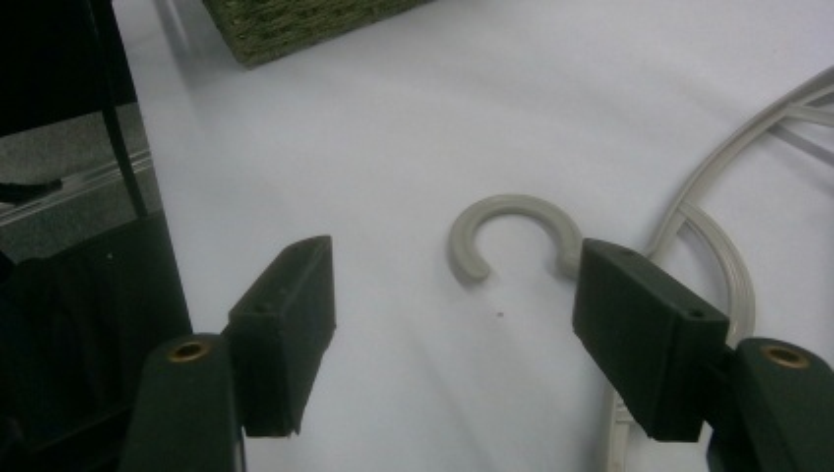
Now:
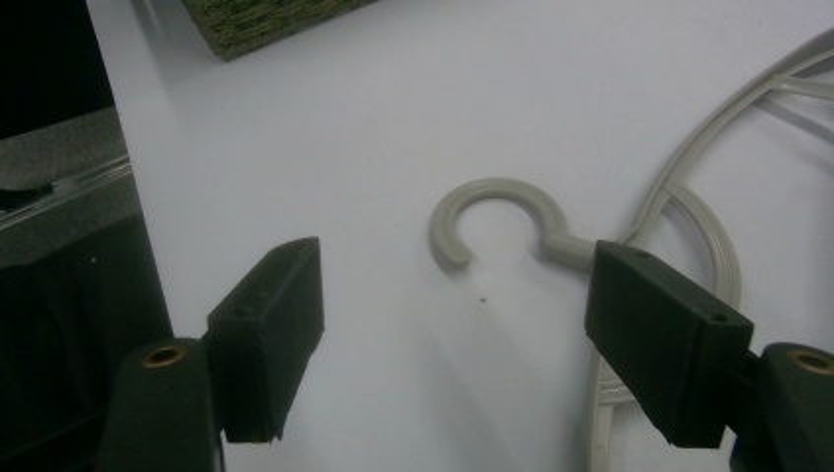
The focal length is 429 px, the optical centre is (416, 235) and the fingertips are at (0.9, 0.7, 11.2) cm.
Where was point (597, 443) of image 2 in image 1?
[613, 461]
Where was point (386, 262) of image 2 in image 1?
[404, 273]
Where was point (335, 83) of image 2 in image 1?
[355, 94]
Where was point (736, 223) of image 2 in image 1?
[750, 248]
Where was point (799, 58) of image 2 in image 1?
[813, 87]
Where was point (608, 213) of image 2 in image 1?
[624, 233]
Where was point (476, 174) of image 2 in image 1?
[495, 189]
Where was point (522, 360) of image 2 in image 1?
[538, 376]
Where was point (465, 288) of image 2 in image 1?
[482, 302]
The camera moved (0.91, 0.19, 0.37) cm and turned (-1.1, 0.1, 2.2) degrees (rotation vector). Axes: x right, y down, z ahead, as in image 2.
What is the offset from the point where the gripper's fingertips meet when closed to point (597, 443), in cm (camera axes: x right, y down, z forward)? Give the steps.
Match in image 1: (613, 461)
Lens distortion: small
With the camera's turn undone = (613, 461) rotated by (1.1, -0.1, -2.2) degrees = (618, 443)
Parallax in x = 618 - 597 = 21 px
Pixels from centre = 618 - 416 = 202 px
Depth = (focal length × move right - pixels from centre × move ahead) / parallax = (429 × 0.91 - 202 × 0.37) / 21 = (390.39 - 74.74) / 21 = 315.65 / 21 = 15.0 cm
Right of the camera = (x - centre x) × depth / focal length = (597 - 416) × 15.0 / 429 = 6.3 cm
Down from the camera = (y - centre y) × depth / focal length = (443 - 235) × 15.0 / 429 = 7.3 cm
From the fingertips = (right, down, depth) - fingertips = (6.3, 7.3, 15.0) - (0.9, 0.7, 11.2) = (5.4, 6.6, 3.8) cm
Between the fingers? no
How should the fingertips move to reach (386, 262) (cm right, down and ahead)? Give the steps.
Match in image 1: (404, 273)
Lens distortion: small
With the camera's turn undone = (404, 273) rotated by (1.1, -0.1, -2.2) degrees = (405, 265)
Parallax in x = 405 - 386 = 19 px
Pixels from centre = 405 - 416 = -11 px
Depth = (focal length × move right - pixels from centre × move ahead) / parallax = (429 × 0.91 - (-11) × 0.37) / 19 = (390.39 - (-4.07)) / 19 = 394.46 / 19 = 20.8 cm
Right of the camera = (x - centre x) × depth / focal length = (386 - 416) × 20.8 / 429 = -1.5 cm
Down from the camera = (y - centre y) × depth / focal length = (262 - 235) × 20.8 / 429 = 1.3 cm
From the fingertips = (right, down, depth) - fingertips = (-1.5, 1.3, 20.8) - (0.9, 0.7, 11.2) = (-2.4, 0.6, 9.6) cm
Between the fingers? no
